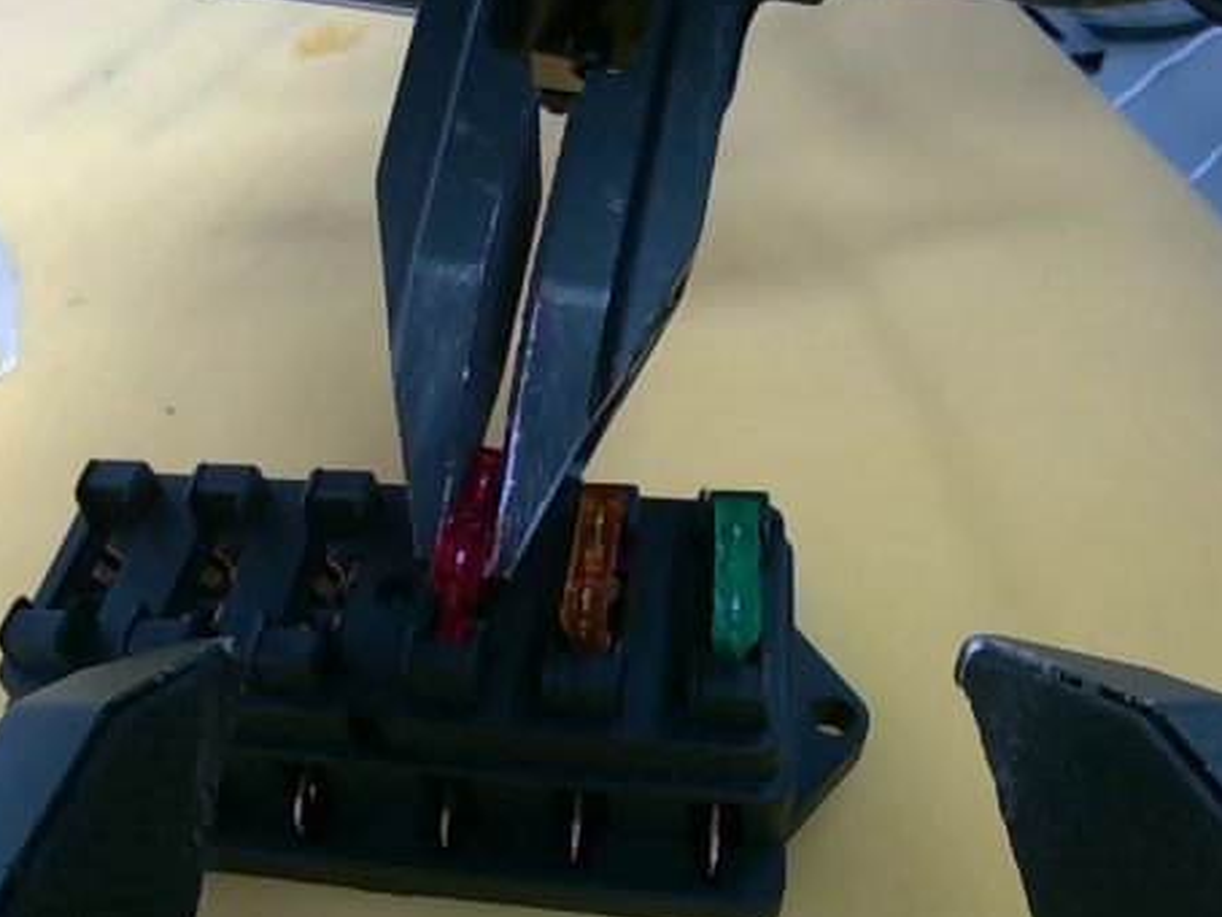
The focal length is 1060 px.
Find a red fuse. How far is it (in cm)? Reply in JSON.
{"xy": [465, 540], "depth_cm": 11.5}
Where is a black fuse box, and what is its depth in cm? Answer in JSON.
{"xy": [416, 726], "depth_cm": 11.9}
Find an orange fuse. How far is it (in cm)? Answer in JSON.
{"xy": [592, 562], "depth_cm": 11.9}
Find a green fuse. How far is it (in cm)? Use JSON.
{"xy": [732, 573], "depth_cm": 11.7}
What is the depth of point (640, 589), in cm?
12.4
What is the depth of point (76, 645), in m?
0.120
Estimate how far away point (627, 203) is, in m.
0.104
